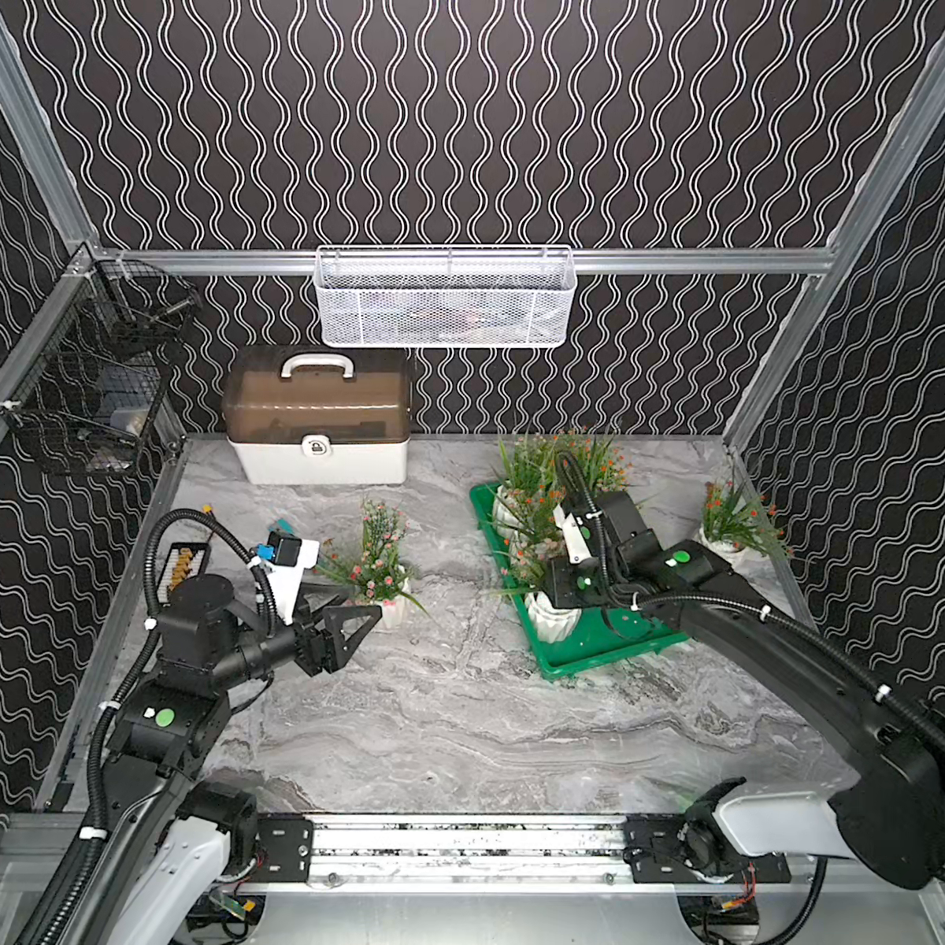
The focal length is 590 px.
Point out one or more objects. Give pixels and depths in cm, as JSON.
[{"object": "green grass plant white pot", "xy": [530, 475], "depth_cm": 101.2}, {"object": "aluminium base rail", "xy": [441, 843], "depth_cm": 77.1}]
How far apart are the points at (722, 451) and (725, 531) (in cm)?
29.4
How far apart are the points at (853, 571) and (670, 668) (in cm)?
32.1
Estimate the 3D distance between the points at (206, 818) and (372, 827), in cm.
23.9
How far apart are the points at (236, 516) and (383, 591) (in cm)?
38.9
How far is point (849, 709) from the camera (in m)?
0.44
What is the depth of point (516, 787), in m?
0.81
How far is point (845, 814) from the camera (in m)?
0.46
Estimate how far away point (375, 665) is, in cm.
92.1
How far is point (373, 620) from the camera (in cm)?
65.5
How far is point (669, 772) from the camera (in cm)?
82.1
